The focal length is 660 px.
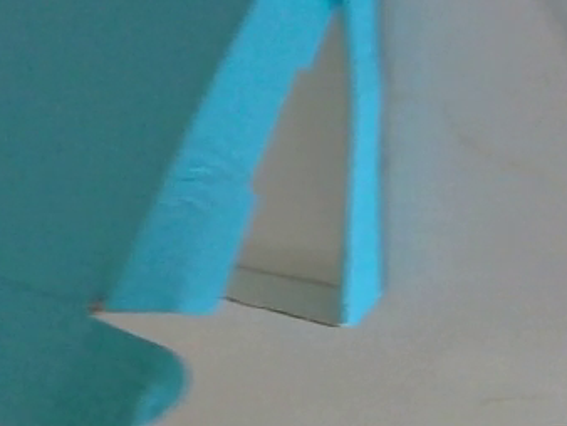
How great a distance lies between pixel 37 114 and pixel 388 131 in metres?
0.11

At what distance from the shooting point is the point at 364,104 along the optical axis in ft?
0.70

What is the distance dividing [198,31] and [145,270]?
0.07 m

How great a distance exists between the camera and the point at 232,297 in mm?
283

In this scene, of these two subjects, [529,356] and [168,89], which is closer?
[168,89]

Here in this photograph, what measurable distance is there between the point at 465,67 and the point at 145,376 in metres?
0.14

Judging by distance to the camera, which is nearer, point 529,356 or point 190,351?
point 529,356

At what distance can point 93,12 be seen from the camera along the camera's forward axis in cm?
19.9

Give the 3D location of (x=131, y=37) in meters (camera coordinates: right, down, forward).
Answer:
(-0.042, -0.049, 0.182)

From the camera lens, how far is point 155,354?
0.12 m

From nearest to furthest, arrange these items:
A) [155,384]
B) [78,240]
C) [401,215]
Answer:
1. [155,384]
2. [78,240]
3. [401,215]

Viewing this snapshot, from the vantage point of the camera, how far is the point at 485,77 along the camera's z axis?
199 millimetres

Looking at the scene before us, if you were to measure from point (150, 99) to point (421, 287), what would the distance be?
0.12 metres

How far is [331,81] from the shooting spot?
0.23m

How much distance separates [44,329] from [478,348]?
148mm

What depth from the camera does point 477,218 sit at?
21.3 centimetres

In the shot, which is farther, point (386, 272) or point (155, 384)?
point (386, 272)

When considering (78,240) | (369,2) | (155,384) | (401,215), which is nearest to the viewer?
(155,384)

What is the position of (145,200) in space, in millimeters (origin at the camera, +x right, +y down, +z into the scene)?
(-31, -3, 145)

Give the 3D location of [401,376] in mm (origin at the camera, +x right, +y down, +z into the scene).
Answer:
(44, 61, 246)

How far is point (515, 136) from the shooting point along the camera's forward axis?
19.9cm

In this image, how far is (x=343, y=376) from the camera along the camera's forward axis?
0.26 m

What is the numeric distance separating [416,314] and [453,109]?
0.07 metres
